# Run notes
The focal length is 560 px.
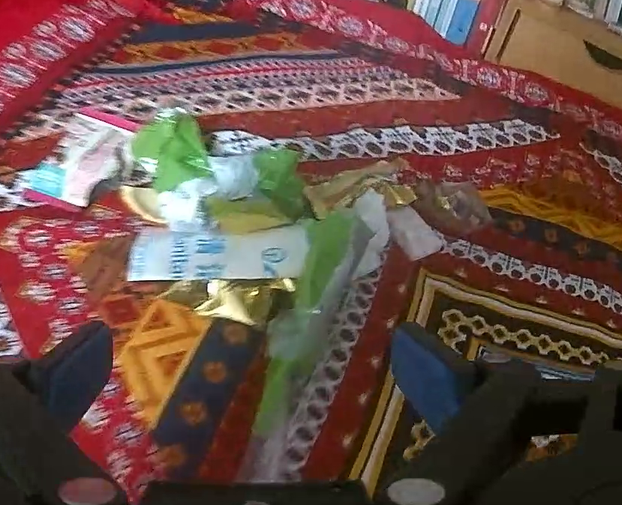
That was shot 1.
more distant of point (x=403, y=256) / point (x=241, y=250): point (x=403, y=256)
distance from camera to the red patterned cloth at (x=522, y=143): 50.0 centimetres
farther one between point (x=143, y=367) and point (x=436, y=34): point (x=436, y=34)
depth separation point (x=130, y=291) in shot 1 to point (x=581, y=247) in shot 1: 10.3 centimetres
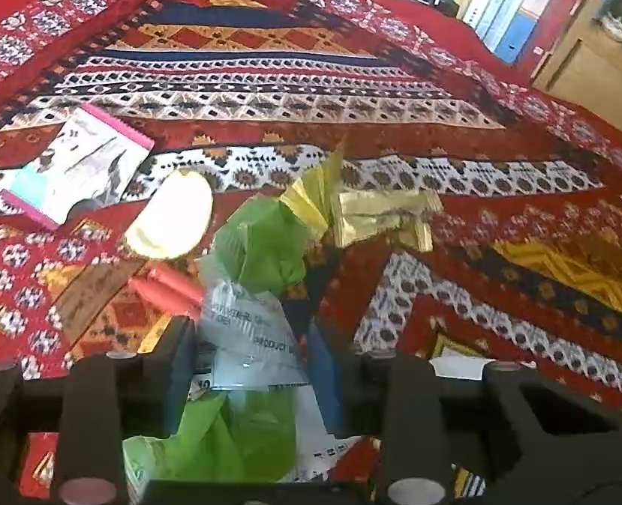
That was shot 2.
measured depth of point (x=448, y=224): 38.8 centimetres
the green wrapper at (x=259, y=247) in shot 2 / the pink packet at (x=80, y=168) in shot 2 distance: 18.1 centimetres
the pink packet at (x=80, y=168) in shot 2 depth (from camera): 29.3 centimetres
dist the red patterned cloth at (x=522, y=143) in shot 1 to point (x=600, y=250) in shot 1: 13.1 centimetres
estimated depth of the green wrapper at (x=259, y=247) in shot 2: 16.0 centimetres
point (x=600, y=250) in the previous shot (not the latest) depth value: 43.0 centimetres
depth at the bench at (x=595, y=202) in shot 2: 45.6 centimetres
